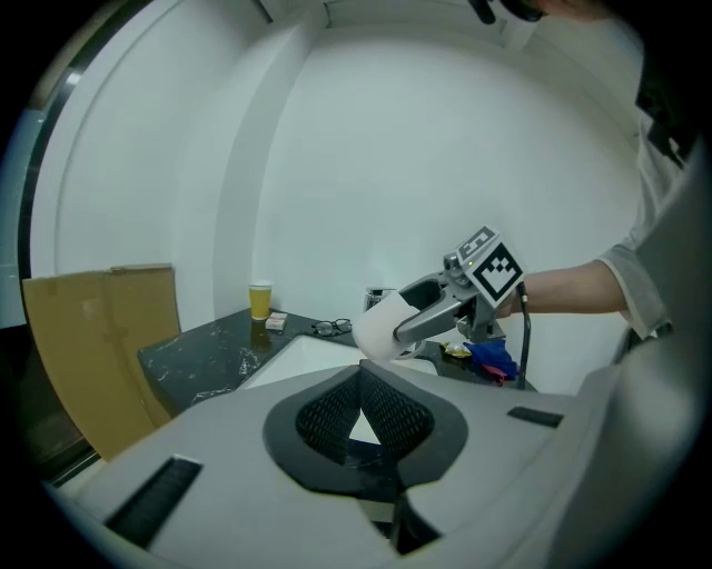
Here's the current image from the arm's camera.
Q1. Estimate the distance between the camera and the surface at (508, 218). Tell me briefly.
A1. Approximately 50.9 centimetres.

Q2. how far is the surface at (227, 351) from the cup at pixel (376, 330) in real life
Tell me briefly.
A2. About 38.3 centimetres.

